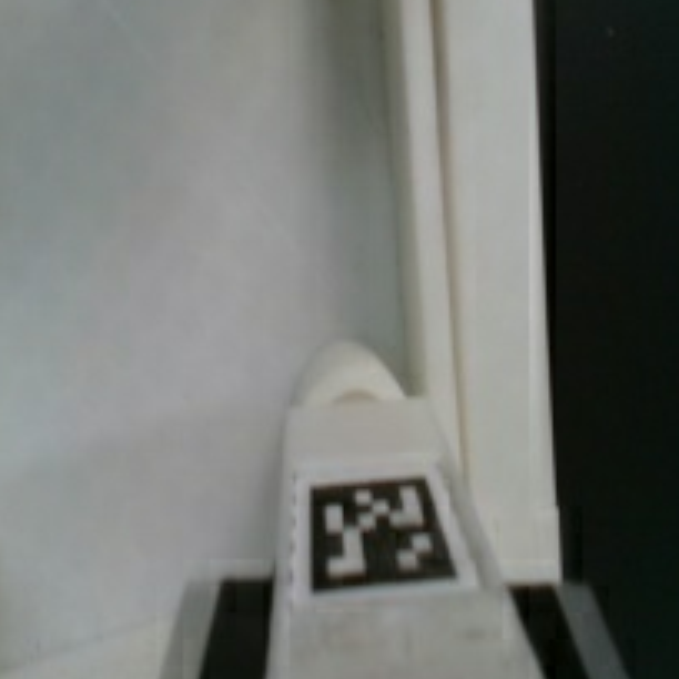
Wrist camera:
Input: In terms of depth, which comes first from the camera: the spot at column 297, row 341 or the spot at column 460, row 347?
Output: The spot at column 460, row 347.
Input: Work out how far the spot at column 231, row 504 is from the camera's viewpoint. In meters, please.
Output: ~0.150 metres.
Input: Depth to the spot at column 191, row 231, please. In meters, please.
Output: ~0.143 metres.
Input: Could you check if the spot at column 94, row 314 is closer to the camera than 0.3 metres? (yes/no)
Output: Yes.
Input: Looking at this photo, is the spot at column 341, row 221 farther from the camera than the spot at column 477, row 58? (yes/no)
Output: Yes.
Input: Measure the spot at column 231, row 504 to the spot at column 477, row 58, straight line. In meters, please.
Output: ~0.093 metres.
